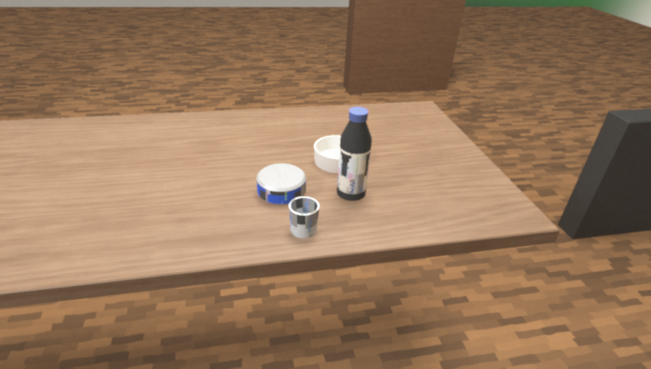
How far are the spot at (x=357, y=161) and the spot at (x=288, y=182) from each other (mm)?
121 millimeters
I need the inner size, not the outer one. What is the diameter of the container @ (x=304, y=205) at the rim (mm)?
42 millimeters
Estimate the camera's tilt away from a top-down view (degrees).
56 deg
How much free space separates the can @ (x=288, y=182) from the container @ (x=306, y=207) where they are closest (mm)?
44 millimeters
